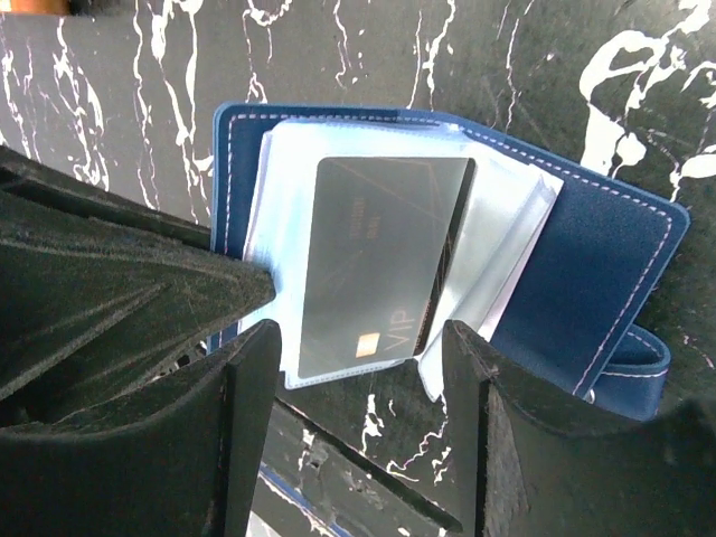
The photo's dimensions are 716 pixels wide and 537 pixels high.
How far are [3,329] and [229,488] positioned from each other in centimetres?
6.4

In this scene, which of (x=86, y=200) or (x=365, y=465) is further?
(x=365, y=465)

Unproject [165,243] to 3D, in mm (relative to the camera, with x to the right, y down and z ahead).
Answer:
(-50, -6, 128)

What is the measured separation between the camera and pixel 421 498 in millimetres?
246

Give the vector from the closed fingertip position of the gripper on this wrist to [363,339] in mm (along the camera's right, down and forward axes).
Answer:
(2, 6, 26)

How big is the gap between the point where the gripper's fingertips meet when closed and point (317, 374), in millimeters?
34

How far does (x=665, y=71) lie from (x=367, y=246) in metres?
0.095

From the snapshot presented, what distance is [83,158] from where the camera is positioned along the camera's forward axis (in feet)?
1.121

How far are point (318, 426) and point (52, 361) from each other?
188 mm

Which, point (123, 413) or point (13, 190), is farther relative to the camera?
point (13, 190)

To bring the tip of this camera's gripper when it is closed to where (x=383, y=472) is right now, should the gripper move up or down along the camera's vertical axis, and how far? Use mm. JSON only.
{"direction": "down", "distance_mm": 91}

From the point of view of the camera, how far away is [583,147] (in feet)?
0.465

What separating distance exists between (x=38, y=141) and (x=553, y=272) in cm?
39.2

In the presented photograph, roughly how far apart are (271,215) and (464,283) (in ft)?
0.235

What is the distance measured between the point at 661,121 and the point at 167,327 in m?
0.148

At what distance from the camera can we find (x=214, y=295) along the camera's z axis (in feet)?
0.470

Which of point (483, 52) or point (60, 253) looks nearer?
point (60, 253)

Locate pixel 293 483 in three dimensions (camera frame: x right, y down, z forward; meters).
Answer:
(-0.042, 0.143, 0.321)

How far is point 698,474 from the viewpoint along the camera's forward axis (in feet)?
0.110

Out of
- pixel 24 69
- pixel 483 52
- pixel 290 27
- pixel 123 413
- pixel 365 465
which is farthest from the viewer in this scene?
pixel 24 69

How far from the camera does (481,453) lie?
90mm

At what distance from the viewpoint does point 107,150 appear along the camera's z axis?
12.50 inches

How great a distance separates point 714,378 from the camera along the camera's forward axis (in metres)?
0.140

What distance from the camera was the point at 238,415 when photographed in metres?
0.104

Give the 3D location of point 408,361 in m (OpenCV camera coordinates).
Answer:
(0.023, 0.042, 0.216)

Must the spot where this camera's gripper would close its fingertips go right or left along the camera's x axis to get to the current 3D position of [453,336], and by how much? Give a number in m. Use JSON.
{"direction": "right", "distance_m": 0.025}

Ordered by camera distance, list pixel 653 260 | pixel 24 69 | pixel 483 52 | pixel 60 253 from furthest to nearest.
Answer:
pixel 24 69, pixel 483 52, pixel 653 260, pixel 60 253
